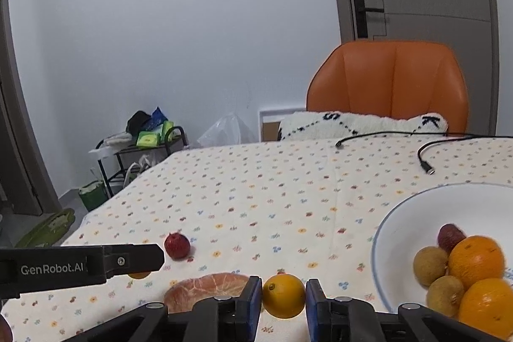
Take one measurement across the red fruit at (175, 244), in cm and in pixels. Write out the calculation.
True size ≈ 2.6 cm
Opposite edges: (167, 236), (187, 256)
Apparent size = √((187 − 167)² + (256 − 236)²) = 28 px
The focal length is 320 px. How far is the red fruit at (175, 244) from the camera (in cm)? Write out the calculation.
Distance from the camera = focal length × true size / apparent size = 320 × 2.6 / 28 = 29.7 cm
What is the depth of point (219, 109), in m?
1.815
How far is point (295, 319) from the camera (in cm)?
20.8
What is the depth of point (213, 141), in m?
1.640
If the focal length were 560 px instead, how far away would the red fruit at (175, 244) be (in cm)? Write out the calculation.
Distance from the camera = focal length × true size / apparent size = 560 × 2.6 / 28 = 52.0 cm
